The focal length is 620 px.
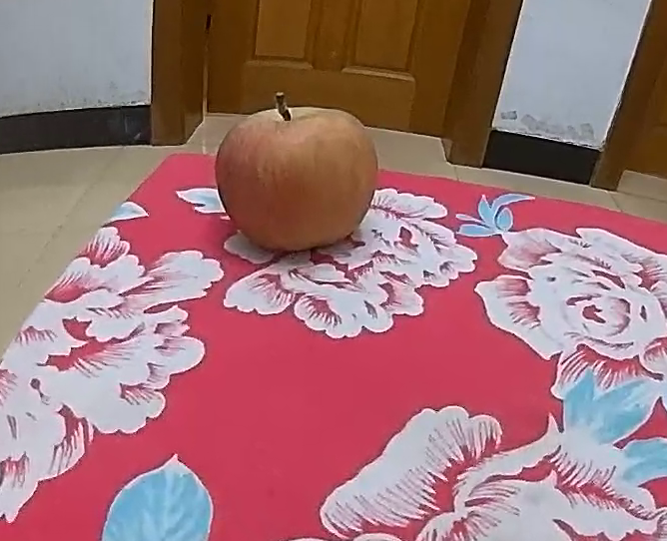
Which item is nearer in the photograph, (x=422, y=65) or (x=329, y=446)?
(x=329, y=446)

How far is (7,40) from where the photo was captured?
63.05 inches

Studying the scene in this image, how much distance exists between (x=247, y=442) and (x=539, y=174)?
1.785 metres

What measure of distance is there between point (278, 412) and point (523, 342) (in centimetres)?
10.3

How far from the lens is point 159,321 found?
0.233 m

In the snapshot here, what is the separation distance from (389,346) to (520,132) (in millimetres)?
1672

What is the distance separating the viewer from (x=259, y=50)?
6.238 ft

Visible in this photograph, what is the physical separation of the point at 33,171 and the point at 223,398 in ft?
5.734

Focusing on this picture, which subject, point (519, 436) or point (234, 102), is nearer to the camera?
point (519, 436)

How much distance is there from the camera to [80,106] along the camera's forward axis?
1745 millimetres

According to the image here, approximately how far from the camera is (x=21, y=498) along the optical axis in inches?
6.30

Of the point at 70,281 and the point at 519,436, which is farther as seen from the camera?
the point at 70,281

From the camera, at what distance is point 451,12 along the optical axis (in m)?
1.740

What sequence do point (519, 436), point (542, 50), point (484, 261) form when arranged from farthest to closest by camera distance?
point (542, 50), point (484, 261), point (519, 436)

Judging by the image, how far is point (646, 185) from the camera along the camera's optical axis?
191.4 centimetres

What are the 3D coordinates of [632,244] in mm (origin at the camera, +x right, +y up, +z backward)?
(165, 21, -318)

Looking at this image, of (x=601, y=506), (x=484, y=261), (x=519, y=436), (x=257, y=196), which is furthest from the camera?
(x=484, y=261)

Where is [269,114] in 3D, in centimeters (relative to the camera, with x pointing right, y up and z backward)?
(-2.9, 6.9, -26.1)

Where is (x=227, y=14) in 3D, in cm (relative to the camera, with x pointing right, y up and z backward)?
(-36.5, 83.3, -184.1)

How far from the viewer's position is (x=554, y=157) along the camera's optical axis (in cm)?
177.8

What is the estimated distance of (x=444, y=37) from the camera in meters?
1.790

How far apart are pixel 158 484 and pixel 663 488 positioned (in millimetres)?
163

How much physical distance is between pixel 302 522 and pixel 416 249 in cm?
15.9
